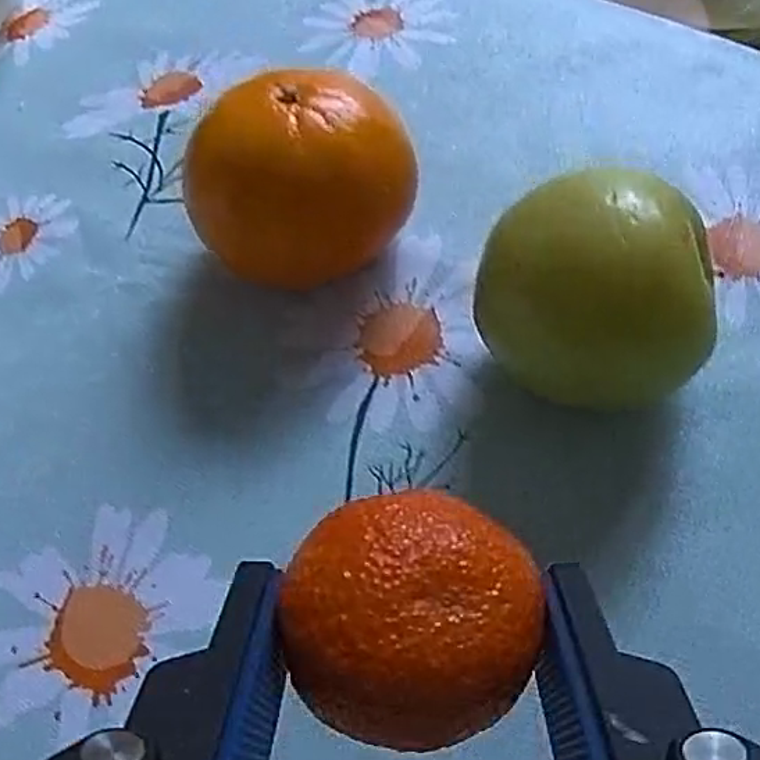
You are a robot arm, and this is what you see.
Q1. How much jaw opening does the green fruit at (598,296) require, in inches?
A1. 2.0 inches

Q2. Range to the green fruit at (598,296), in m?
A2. 0.166 metres

